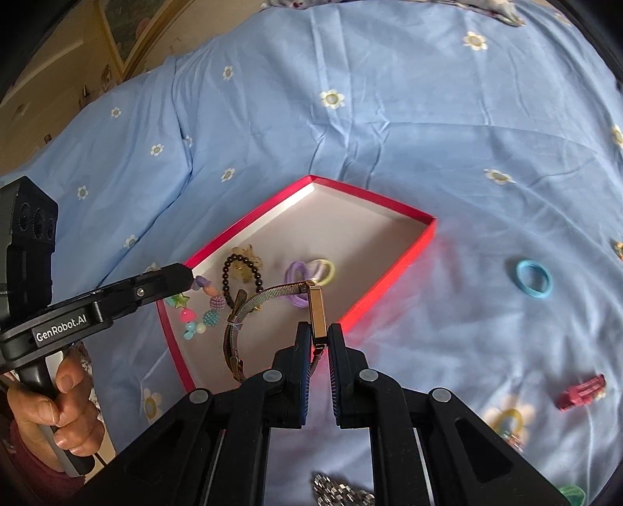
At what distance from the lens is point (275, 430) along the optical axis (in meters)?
0.153

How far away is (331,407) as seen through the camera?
0.155m

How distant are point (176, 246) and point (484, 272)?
513mm

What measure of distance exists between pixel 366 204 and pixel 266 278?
156mm

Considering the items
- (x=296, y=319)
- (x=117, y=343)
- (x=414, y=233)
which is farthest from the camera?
(x=117, y=343)

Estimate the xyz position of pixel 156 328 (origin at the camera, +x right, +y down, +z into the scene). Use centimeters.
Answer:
(-22.0, 8.5, 26.9)

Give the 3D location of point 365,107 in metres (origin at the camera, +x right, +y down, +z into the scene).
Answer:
(0.090, -0.299, 0.369)

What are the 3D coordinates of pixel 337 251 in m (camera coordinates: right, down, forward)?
(0.023, -0.018, 0.266)

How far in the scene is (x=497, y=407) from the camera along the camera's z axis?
111 millimetres

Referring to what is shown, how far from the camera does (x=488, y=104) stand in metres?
0.257

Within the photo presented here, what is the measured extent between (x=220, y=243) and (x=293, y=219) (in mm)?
107

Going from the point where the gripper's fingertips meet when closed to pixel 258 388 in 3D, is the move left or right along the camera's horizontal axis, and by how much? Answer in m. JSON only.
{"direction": "left", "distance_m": 0.020}

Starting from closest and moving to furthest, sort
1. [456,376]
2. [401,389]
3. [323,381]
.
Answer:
[401,389]
[456,376]
[323,381]

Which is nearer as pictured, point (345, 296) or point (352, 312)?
point (352, 312)

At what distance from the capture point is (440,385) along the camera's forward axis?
14.1cm

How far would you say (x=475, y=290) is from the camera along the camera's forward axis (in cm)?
17.9

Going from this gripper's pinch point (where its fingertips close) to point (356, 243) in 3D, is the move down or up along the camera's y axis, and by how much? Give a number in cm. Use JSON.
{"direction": "up", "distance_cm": 6.3}

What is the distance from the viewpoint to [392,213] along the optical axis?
27.0 cm

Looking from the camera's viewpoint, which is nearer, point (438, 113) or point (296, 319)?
point (296, 319)

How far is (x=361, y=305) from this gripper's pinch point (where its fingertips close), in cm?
6.8

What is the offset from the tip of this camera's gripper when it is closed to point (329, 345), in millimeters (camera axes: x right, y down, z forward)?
(5, -2, -25)

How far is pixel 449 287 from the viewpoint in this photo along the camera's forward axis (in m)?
0.193

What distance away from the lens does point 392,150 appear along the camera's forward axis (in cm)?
36.4

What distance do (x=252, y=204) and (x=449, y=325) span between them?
0.382 m

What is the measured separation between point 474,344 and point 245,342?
8.01 inches

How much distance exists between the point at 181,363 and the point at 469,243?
1.030 feet
